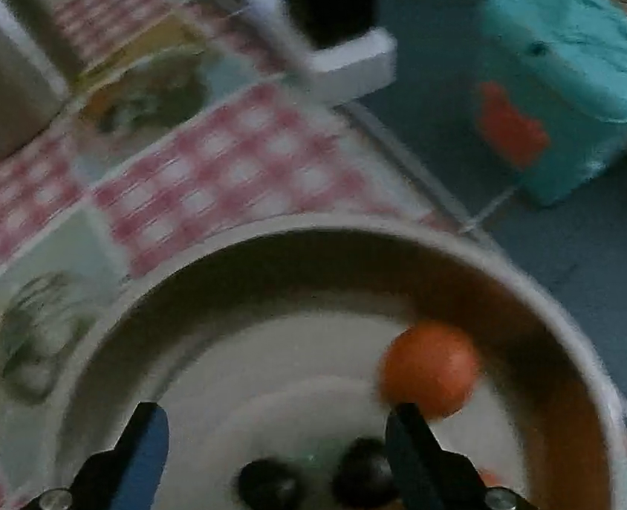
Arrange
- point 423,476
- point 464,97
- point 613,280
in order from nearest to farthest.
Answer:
point 423,476
point 613,280
point 464,97

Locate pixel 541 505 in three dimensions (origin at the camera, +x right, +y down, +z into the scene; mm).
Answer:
(97, 100, 151)

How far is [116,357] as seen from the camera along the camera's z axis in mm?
173

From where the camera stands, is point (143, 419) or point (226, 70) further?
point (226, 70)

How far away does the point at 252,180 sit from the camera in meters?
0.230

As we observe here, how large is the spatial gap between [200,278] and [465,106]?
176 mm

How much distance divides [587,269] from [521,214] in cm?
4.4

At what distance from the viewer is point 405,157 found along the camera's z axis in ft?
0.756

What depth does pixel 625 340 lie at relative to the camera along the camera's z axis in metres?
0.181

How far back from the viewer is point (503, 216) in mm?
213

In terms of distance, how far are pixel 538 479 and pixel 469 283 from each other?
8.8cm

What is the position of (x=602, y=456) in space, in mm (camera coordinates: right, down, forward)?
(112, 72, 135)

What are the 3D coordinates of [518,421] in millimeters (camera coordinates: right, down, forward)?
(87, 67, 167)

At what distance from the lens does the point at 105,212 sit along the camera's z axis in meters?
0.231

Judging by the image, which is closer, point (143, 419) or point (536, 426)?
point (143, 419)

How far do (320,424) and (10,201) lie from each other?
233 millimetres

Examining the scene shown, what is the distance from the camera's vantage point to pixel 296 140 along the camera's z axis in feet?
0.782

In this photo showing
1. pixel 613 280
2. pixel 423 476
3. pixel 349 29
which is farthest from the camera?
pixel 349 29

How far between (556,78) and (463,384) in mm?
121

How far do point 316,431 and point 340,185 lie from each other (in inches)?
4.62

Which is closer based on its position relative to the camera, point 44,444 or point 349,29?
point 44,444

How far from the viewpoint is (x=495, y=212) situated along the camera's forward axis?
215 millimetres

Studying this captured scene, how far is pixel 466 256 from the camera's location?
169mm
